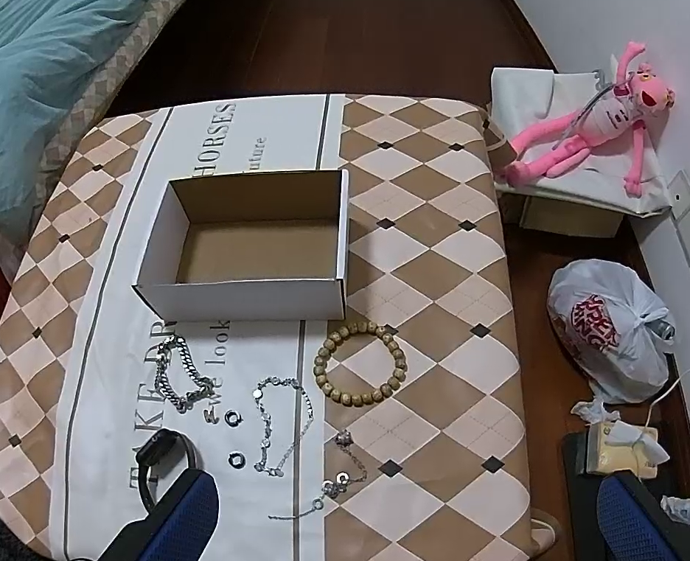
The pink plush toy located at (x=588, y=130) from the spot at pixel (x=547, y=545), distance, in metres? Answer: 0.823
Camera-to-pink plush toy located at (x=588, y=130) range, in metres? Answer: 0.833
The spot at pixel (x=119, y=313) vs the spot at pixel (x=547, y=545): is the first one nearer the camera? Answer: no
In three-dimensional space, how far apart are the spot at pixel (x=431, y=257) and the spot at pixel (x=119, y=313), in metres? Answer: 0.321
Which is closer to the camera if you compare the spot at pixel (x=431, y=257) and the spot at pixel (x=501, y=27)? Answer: spot at pixel (x=431, y=257)
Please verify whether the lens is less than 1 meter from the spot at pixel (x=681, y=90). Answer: yes
